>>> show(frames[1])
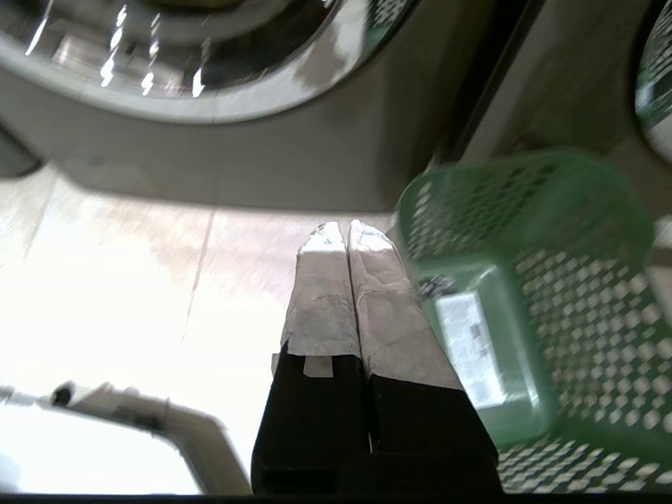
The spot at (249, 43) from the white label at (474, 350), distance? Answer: 0.603 meters
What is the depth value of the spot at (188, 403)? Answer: 0.744 meters
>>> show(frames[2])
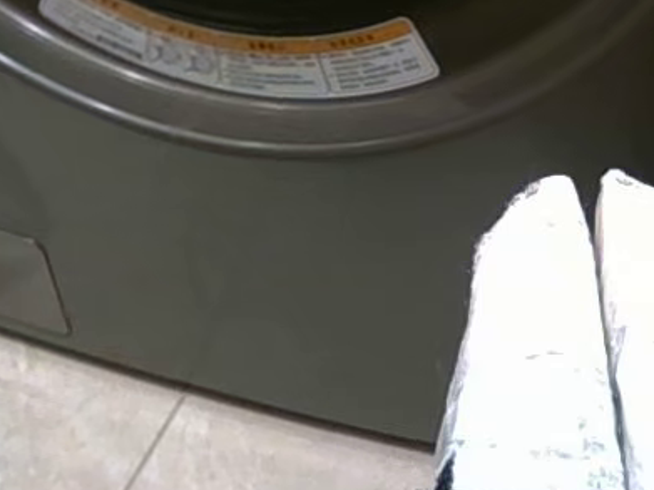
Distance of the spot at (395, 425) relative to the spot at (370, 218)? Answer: 0.217 meters
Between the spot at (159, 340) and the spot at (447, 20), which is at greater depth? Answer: the spot at (159, 340)
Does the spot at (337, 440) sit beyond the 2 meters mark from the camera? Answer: no
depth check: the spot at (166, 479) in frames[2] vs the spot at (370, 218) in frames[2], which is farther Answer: the spot at (166, 479) in frames[2]
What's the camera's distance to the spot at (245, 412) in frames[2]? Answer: 0.868 meters
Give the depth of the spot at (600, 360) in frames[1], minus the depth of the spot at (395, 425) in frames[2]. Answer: -0.191 meters
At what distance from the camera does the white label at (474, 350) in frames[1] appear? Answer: 0.798 meters
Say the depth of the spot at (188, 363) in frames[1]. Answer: 0.766 meters
